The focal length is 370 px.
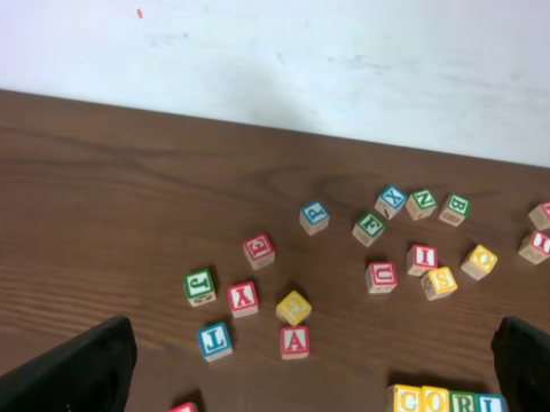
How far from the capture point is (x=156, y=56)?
527 millimetres

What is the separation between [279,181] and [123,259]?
232mm

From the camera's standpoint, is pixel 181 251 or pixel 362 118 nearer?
pixel 181 251

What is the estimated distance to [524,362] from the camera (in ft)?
0.244

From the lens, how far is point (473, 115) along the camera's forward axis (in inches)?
20.24

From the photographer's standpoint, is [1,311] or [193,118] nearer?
[1,311]

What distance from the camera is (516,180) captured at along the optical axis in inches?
22.15

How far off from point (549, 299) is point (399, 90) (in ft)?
1.148

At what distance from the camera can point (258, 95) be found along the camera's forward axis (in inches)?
21.87

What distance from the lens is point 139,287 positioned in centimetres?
47.1

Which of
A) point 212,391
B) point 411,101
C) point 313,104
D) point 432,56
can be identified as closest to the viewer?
point 212,391

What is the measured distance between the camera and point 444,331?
444 millimetres

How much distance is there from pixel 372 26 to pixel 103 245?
43.2 centimetres

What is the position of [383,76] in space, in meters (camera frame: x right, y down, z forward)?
(0.146, -0.175, 0.488)

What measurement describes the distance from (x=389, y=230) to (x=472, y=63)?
243 millimetres

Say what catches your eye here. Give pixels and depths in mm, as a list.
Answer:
- white wall [402, 57]: 459 mm

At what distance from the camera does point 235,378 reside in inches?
16.47

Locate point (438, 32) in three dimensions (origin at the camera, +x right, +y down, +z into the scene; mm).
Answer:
(194, -207, 424)
